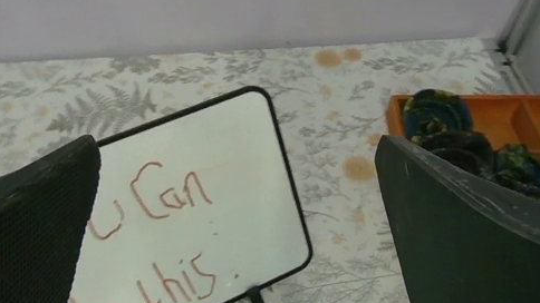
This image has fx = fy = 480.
Lateral offset, tool tip to the whiteboard @ <196, 237>? Round it.
=> left by 4 centimetres
Along the approach direction, how far is the whiteboard @ <196, 237> past the fingertips? Round it.
=> approx. 11 centimetres
